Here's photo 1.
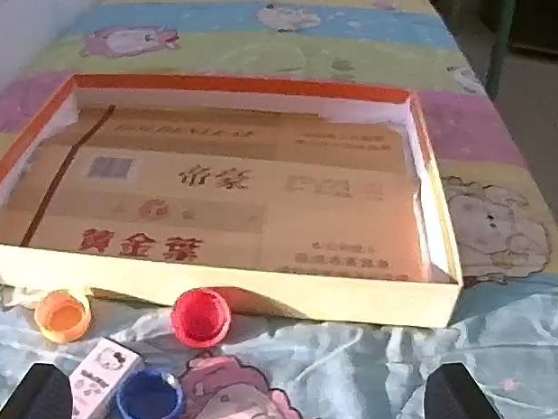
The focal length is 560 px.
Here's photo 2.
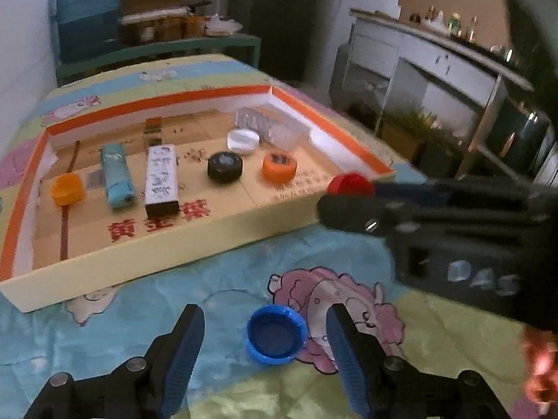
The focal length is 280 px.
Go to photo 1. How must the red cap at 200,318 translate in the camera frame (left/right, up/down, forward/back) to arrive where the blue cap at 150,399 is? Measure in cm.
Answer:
left by 2.1 cm, down by 3.4 cm and back by 3.3 cm
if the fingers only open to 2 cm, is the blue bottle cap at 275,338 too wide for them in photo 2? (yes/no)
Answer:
yes
